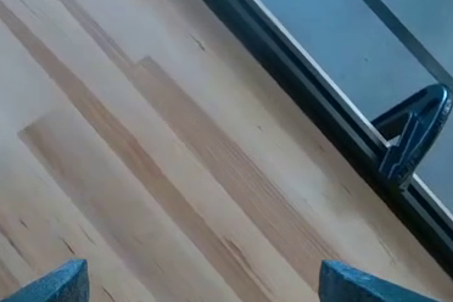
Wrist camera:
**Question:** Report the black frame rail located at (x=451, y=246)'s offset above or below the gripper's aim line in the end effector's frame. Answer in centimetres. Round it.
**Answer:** The gripper should go 7 centimetres down.

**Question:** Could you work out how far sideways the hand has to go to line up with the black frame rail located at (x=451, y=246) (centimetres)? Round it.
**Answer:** 20 centimetres right, roughly.

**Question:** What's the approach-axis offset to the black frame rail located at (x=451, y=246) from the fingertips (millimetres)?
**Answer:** 168 millimetres more.

